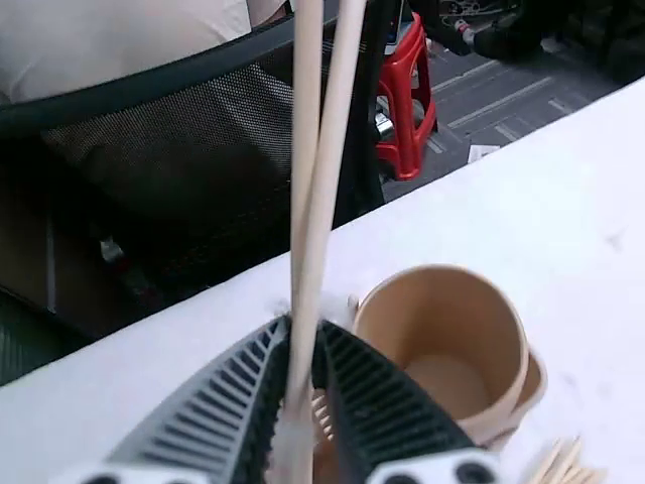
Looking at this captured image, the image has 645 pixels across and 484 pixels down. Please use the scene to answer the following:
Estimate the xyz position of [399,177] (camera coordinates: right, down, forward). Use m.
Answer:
(0.212, -0.141, 1.115)

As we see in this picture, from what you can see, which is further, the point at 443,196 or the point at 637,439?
the point at 443,196

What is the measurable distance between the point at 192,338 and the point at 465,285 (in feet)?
0.910

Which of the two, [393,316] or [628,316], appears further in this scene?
[628,316]

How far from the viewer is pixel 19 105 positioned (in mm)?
431

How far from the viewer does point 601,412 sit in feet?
1.013

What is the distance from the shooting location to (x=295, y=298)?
0.126 metres

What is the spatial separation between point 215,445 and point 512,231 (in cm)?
36.7

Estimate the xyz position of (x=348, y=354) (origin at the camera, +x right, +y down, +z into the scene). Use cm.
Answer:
(0.9, 3.0, 11.7)

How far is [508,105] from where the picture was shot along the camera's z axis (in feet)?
3.921

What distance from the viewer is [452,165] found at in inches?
44.17

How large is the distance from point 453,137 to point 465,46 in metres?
0.369

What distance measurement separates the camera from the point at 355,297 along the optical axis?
391 mm

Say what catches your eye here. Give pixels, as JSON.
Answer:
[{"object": "stool", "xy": [412, 91]}]

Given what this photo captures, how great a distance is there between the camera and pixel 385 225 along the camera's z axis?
0.427 m

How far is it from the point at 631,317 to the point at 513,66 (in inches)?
44.19

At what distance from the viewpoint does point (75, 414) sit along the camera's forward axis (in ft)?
1.296
